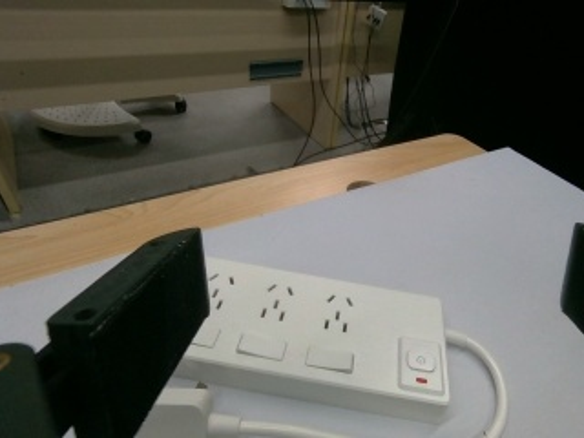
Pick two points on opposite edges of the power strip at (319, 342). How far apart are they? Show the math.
True size: about 8.6 cm
Endpoints: (309, 401), (331, 280)
Size in pixels = sqrt((331 - 309)^2 + (401 - 280)^2) = 123 px
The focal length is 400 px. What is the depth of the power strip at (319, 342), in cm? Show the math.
Distance = focal length * true size / size in pixels = 400 * 8.6 / 123 = 28.0 cm
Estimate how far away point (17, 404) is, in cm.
4.8
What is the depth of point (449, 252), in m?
0.383
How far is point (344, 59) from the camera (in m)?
1.532
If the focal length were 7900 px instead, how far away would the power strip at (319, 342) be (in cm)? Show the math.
Distance = focal length * true size / size in pixels = 7900 * 8.6 / 123 = 552.4 cm
